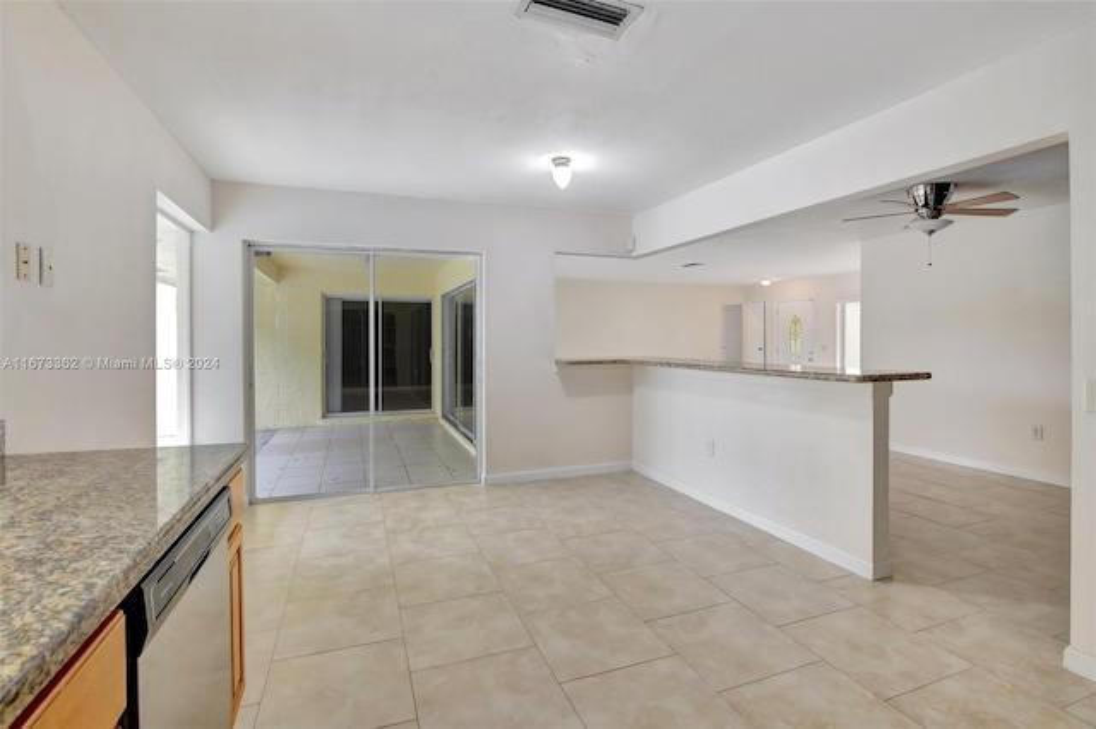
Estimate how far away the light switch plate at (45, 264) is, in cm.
187.6
